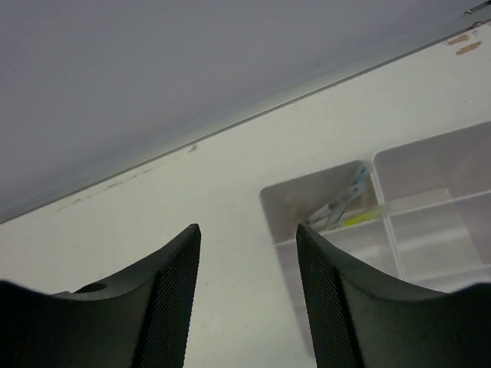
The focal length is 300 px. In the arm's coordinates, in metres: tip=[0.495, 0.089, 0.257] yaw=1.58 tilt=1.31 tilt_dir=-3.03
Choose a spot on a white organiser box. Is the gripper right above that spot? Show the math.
White organiser box: at (384, 208)
Spot straight below the gripper: (321, 281)
Offset right in the image: about 0.073 m
Offset up in the image: about 0.044 m
Image right, in the arm's axes = (cos(yaw), sin(yaw)) = (cos(1.58), sin(1.58)) = (-0.009, 1.000)
Image up, in the arm's axes = (-sin(yaw), cos(yaw)) = (-1.000, -0.009)
Move = offset right * image right + offset up * image up = 0.073 * (-0.009, 1.000) + 0.044 * (-1.000, -0.009) = (-0.045, 0.073) m
New position = tip + move = (0.495, 0.089) + (-0.045, 0.073) = (0.450, 0.162) m
Length of the move = sqrt((-0.045)^2 + 0.073^2) = 0.086 m
Lined up (within 0.02 m)? 0.086 >= 0.02, so no
